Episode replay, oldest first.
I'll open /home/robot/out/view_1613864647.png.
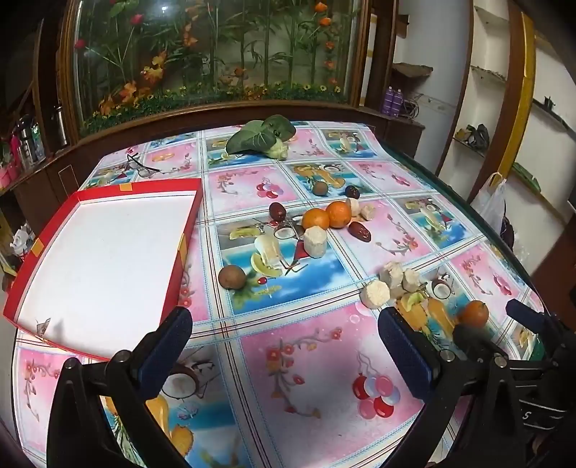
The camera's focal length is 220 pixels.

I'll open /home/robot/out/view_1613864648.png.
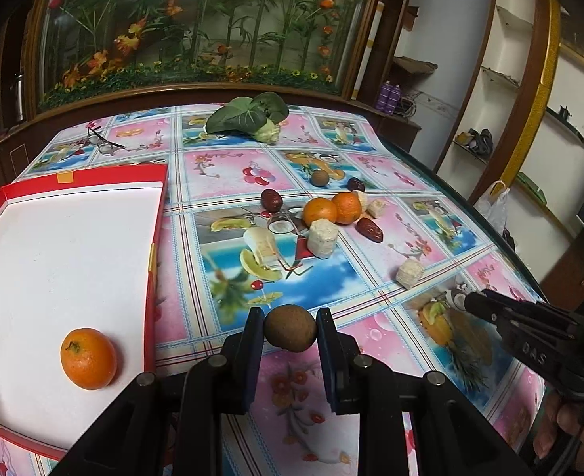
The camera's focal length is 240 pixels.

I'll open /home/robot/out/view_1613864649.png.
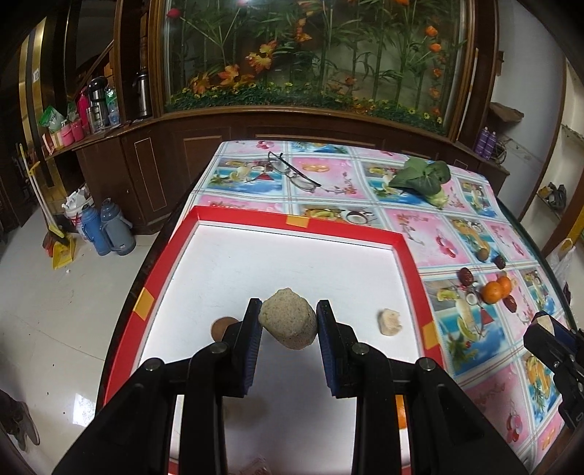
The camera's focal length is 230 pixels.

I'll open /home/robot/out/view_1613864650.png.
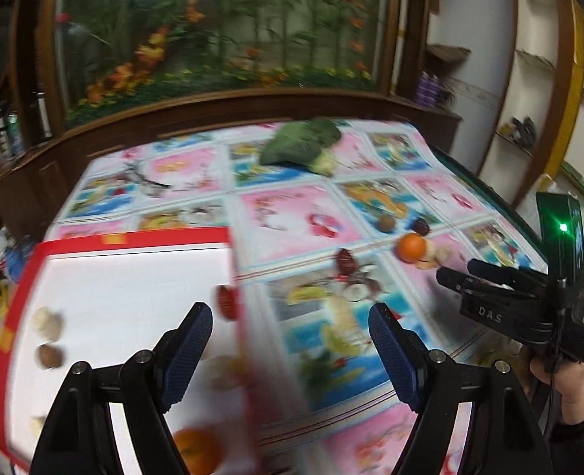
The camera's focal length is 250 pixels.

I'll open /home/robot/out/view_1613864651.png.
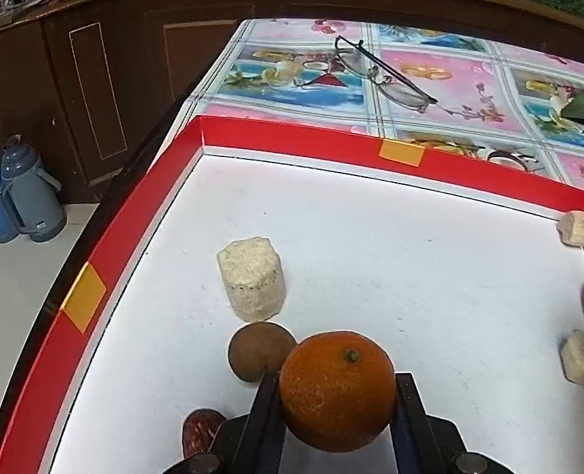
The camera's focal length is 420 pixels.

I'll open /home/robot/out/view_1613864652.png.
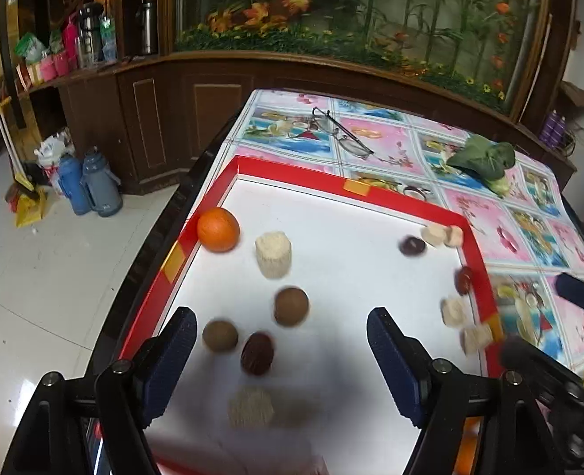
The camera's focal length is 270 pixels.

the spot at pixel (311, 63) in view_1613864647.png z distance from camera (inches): 39.0
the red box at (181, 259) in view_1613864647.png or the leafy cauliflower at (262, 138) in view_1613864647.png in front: red box
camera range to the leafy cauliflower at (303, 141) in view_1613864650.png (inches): 13.6
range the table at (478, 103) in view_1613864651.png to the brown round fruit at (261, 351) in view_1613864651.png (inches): 12.4
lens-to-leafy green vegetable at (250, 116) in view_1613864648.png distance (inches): 13.6
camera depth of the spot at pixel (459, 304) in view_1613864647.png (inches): 7.5
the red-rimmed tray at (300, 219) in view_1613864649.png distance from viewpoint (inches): 9.6
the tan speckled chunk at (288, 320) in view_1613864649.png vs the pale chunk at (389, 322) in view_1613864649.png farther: pale chunk
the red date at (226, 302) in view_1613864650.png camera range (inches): 7.3
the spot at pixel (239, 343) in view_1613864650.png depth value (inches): 6.7
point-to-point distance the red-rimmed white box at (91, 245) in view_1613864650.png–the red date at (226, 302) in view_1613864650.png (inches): 6.7
